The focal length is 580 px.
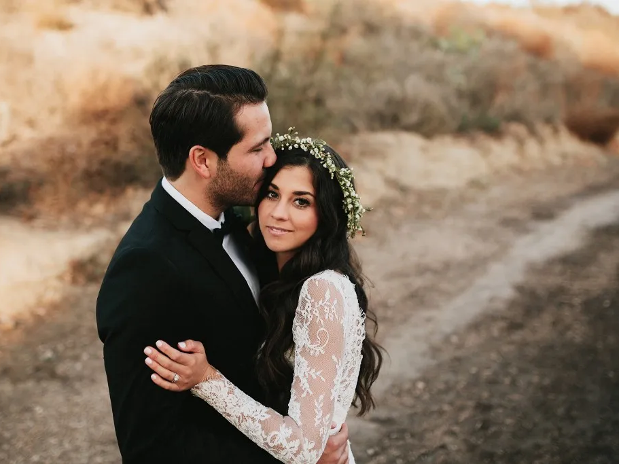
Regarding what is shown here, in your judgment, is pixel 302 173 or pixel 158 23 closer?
pixel 302 173

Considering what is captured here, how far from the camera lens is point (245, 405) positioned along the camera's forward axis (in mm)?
2269

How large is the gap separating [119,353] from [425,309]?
5.00 meters

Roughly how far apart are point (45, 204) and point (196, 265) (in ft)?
18.0

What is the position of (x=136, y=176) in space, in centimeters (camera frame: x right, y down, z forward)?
(-230, -74, 776)

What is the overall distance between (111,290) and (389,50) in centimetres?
1209

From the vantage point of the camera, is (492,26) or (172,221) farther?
(492,26)

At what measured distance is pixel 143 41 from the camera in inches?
367

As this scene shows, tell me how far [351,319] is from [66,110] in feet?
22.5

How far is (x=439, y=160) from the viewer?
11.0 meters

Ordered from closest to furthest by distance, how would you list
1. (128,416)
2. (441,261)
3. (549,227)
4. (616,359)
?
(128,416), (616,359), (441,261), (549,227)

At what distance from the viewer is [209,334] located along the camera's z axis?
7.62ft

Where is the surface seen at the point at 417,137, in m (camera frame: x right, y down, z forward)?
(2.11, -1.85, 11.28)

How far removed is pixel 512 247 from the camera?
27.5 ft

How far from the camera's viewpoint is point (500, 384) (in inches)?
210

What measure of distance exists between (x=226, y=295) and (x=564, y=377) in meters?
4.22

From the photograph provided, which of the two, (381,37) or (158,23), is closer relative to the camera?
(158,23)

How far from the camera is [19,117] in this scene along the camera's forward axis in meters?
7.75

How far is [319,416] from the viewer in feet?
7.36

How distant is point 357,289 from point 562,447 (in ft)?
9.21

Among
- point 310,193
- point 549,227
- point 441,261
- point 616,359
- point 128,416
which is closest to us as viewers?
point 128,416

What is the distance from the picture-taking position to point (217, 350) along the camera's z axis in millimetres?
2368

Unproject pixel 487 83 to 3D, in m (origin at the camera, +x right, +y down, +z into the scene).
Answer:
(4.34, -3.63, 14.02)
